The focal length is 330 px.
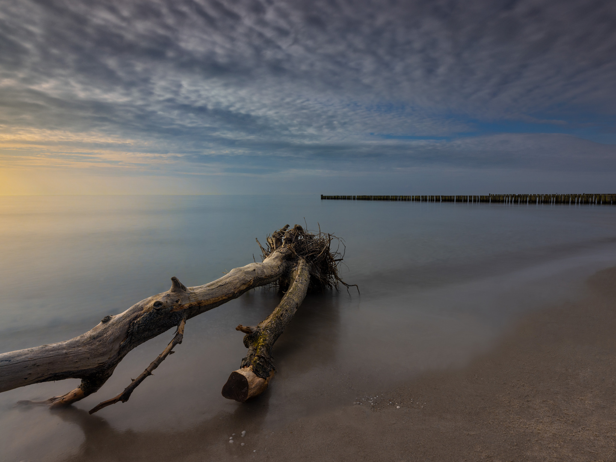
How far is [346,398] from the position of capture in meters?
3.16

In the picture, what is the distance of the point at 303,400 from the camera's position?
3.18 meters

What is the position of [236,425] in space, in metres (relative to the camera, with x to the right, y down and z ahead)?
(-0.61, 1.68, 2.88)

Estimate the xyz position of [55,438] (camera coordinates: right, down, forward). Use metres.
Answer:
(-2.13, 1.76, 2.90)

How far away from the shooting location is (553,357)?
3.65 meters

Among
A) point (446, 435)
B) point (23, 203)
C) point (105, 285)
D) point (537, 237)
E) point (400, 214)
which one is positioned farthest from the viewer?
point (23, 203)

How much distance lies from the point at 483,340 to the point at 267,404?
3.00 metres

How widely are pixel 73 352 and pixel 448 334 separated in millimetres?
4364

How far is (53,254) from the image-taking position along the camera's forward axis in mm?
12907

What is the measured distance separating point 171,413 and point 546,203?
69885 millimetres

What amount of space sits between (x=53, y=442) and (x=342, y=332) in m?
3.35

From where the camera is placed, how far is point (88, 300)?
7240mm

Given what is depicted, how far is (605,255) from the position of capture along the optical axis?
9.81m

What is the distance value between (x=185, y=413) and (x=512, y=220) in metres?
29.0

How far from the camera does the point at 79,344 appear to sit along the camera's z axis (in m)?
3.03

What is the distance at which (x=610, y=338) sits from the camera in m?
3.97

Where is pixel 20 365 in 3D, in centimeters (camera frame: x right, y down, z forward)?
(-223, 105, 269)

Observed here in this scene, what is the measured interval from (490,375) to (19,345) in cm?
661

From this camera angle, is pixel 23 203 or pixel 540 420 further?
pixel 23 203

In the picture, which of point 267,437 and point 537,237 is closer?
point 267,437

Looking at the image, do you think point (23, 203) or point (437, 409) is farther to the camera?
point (23, 203)

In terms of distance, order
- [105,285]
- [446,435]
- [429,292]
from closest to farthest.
[446,435] < [429,292] < [105,285]

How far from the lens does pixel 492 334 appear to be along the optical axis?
447 cm
